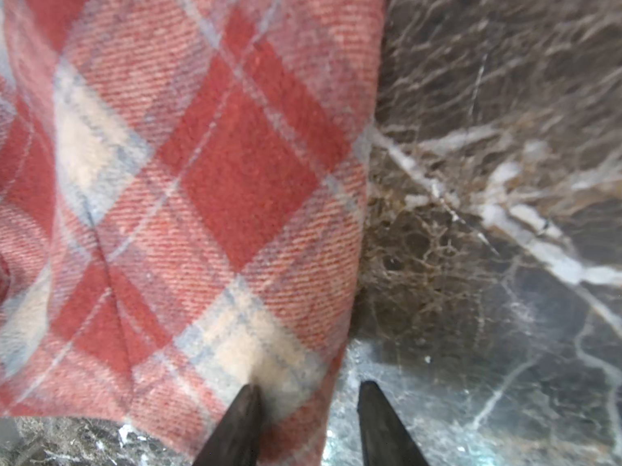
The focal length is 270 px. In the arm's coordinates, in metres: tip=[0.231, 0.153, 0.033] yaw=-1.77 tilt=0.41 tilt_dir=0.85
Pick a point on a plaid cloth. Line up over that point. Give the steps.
Plaid cloth: at (146, 146)
Going straight down, the gripper lands at: (317, 377)
Error right in the picture ≈ -0.062 m
Error up in the picture ≈ 0.078 m
Picture right, in the arm's axes = (cos(yaw), sin(yaw)) = (cos(-1.77), sin(-1.77)) = (-0.198, -0.980)
Picture up, in the arm's axes = (-sin(yaw), cos(yaw)) = (0.980, -0.198)
Move = error right × picture right + error up × picture up = -0.062 × (-0.198, -0.980) + 0.078 × (0.980, -0.198) = (0.089, 0.045) m
Target = tip + move = (0.231, 0.153) + (0.089, 0.045) = (0.320, 0.198) m
Distance to move = √(0.089² + 0.045²) = 0.100 m
Lined up before moving (within 0.02 m)? 0.100 ≥ 0.02, so no
